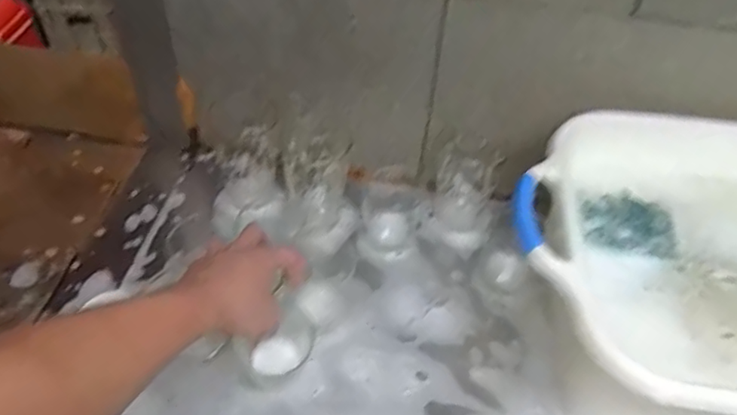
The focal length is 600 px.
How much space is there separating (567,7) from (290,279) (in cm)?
43.1

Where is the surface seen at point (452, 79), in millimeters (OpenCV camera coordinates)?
(106, -161, 755)

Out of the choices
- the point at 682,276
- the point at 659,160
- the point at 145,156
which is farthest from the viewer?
the point at 145,156

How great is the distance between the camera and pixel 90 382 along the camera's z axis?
0.386 meters

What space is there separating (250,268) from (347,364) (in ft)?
0.568

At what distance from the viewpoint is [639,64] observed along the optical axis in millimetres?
697

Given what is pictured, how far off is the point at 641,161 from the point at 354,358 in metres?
0.402

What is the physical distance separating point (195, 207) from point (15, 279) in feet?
0.759

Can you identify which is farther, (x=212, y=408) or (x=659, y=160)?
(x=659, y=160)

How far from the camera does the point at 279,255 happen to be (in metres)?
0.603

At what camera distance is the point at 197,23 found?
0.801 meters

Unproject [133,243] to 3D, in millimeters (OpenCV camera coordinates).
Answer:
(-308, 47, 781)

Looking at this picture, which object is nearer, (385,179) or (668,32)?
(668,32)

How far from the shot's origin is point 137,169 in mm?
878

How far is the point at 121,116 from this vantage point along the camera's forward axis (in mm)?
1253

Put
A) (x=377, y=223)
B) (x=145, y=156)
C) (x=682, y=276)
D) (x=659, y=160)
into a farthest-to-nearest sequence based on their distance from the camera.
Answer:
(x=145, y=156) > (x=377, y=223) > (x=659, y=160) > (x=682, y=276)

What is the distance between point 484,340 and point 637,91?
34.8 centimetres

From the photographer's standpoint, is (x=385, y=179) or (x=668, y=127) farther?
(x=385, y=179)

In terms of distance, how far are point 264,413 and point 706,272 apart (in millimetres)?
495

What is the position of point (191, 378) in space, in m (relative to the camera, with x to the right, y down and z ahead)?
(-0.190, 0.183, 0.641)

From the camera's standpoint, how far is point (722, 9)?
0.639m

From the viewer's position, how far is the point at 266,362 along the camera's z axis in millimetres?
637

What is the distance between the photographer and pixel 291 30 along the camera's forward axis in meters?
0.790
